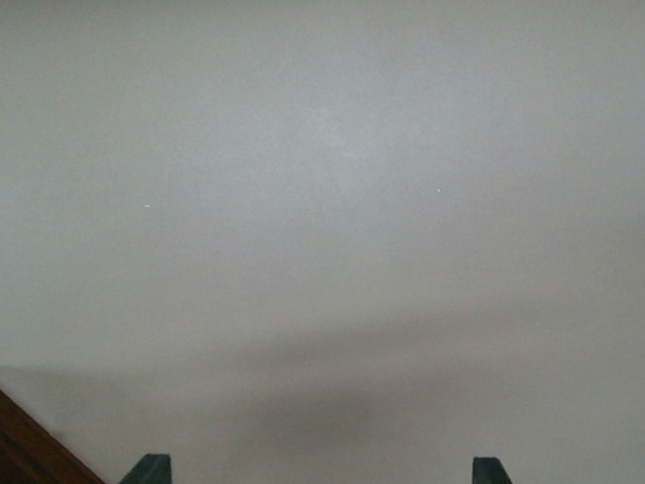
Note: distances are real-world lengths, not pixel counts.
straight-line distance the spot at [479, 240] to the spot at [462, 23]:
9.5 inches
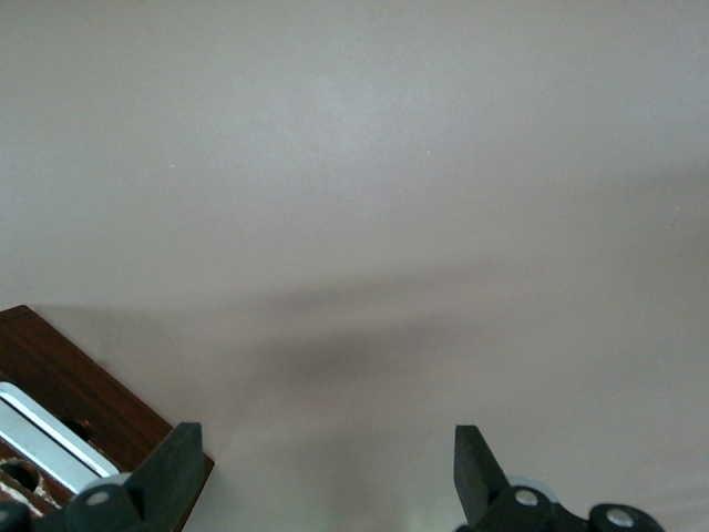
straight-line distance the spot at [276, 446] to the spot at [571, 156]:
23.4 inches
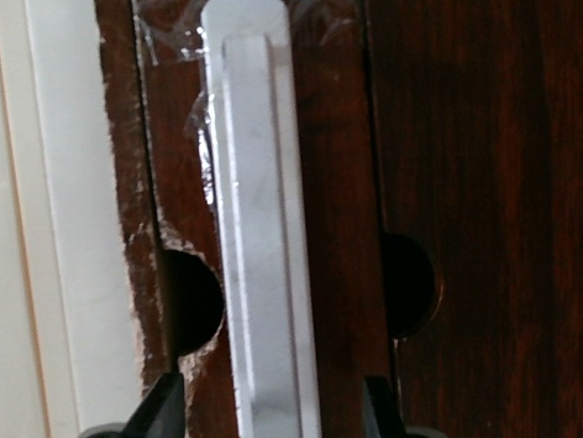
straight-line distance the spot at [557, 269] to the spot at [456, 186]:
2.1 inches
